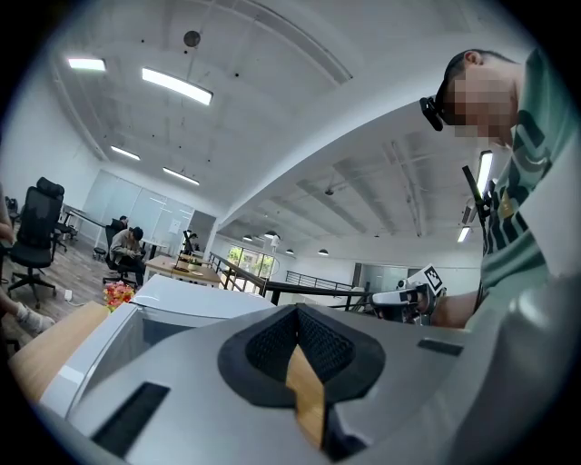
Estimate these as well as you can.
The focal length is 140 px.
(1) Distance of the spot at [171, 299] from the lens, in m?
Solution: 0.27
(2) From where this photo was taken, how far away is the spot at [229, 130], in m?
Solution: 2.51
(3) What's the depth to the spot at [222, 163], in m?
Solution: 3.71
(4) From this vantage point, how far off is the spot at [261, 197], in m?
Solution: 2.16
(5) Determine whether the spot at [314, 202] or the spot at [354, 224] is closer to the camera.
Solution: spot at [314, 202]
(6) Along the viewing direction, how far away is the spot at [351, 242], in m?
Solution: 6.33
